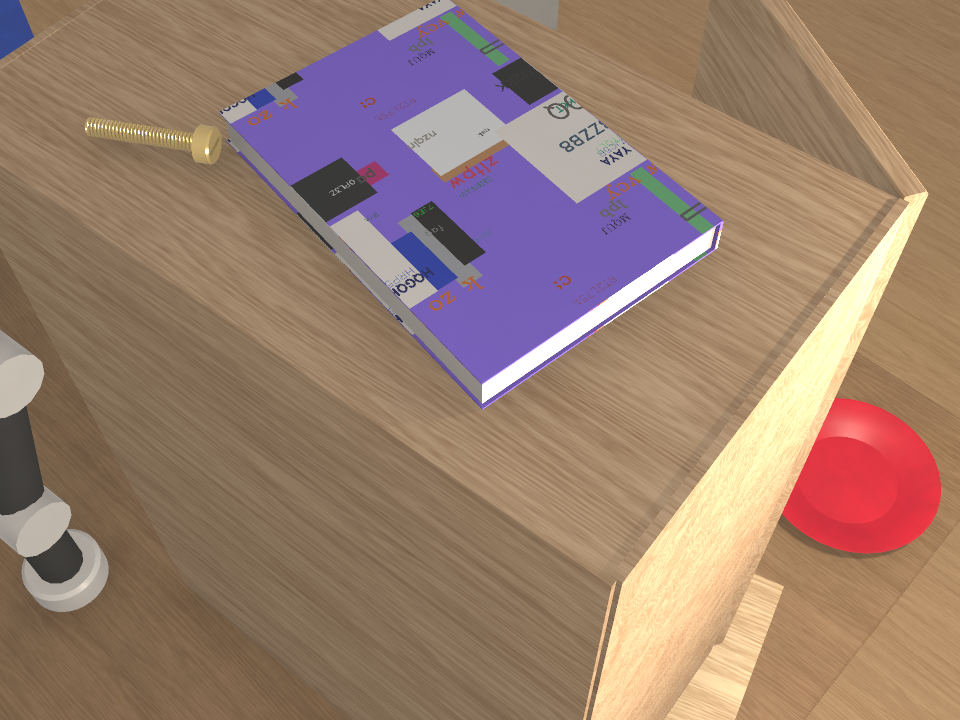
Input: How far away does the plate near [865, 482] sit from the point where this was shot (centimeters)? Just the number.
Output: 116.2
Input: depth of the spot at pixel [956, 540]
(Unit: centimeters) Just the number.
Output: 181.1
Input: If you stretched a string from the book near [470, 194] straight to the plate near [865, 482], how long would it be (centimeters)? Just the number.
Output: 77.0
